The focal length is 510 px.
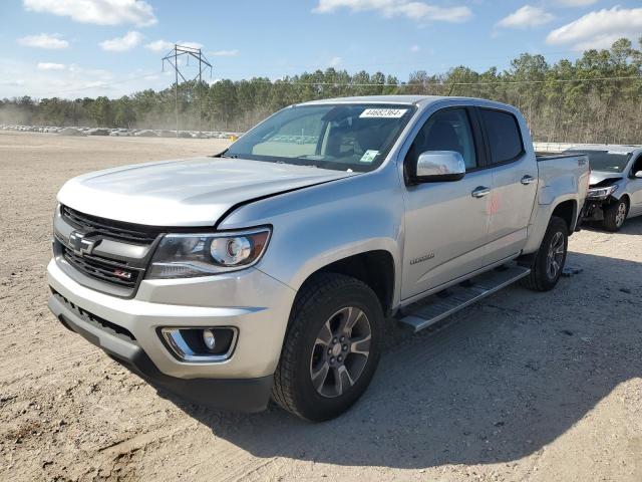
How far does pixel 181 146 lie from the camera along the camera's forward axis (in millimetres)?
42469

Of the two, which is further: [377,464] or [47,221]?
[47,221]

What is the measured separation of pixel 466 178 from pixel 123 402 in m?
2.87

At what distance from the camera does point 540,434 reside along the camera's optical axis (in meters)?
3.04

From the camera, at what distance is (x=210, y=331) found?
2.47 meters

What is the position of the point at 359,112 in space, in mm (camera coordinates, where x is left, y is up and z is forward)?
(-295, 978, 3916)

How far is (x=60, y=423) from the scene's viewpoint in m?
2.98

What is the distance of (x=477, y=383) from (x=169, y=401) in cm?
211

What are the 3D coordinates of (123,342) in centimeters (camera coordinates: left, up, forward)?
(99, -51, 256)

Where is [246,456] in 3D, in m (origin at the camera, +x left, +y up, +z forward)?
(0.41, -1.17, 2.79)

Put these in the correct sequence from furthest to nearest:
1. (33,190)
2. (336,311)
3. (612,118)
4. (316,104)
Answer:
(612,118)
(33,190)
(316,104)
(336,311)

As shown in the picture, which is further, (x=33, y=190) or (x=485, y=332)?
(x=33, y=190)

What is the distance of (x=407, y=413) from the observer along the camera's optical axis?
321cm

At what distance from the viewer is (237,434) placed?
2982mm

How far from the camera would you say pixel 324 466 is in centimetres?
272

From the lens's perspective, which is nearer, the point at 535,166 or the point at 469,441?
the point at 469,441

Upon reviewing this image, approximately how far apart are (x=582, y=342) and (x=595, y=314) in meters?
0.85

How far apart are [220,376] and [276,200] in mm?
919

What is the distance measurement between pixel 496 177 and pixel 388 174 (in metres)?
1.46

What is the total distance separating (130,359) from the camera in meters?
2.53

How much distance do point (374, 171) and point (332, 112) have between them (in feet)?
3.64

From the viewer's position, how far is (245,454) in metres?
2.80

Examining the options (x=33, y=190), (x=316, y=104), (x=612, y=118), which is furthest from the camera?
(x=612, y=118)
